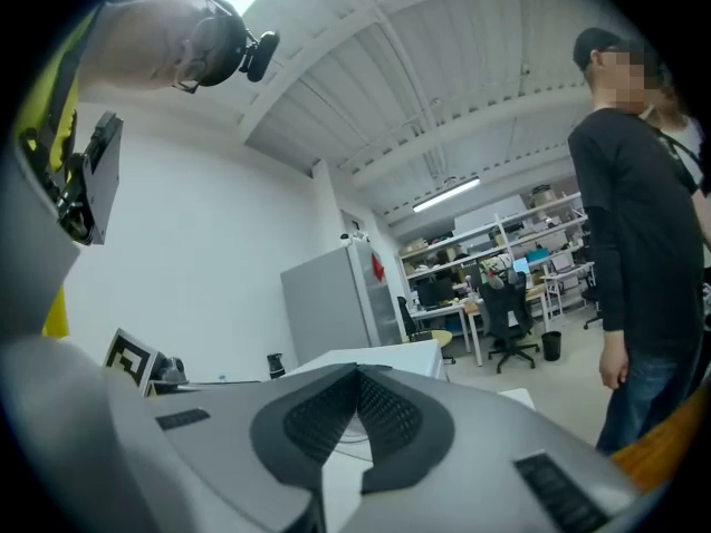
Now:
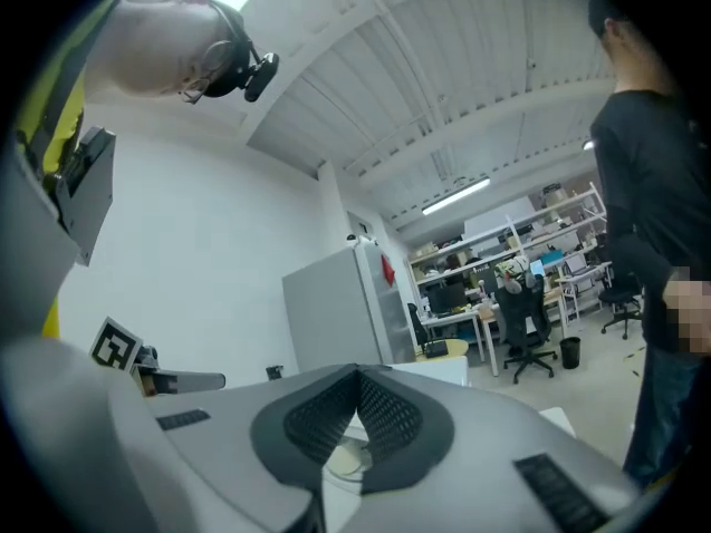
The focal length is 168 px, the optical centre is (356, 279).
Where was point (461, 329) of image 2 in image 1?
[448, 321]
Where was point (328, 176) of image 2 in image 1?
[322, 174]
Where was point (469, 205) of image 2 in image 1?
[459, 203]
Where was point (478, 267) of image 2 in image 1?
[466, 262]
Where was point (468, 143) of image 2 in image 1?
[459, 143]
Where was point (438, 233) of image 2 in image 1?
[428, 229]
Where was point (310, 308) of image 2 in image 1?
[308, 302]
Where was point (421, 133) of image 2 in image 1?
[414, 134]
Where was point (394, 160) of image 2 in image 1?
[387, 159]
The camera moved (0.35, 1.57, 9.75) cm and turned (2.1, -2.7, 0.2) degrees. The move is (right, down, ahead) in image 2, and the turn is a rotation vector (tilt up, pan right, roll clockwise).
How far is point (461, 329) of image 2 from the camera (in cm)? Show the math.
In image 1: (448, 321)
Lens distortion: too large to triangulate
Depth by eye ≈ 292.4 cm
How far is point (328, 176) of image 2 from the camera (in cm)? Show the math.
In image 1: (322, 174)
Lens distortion: too large to triangulate
Depth by eye ≈ 170.6 cm
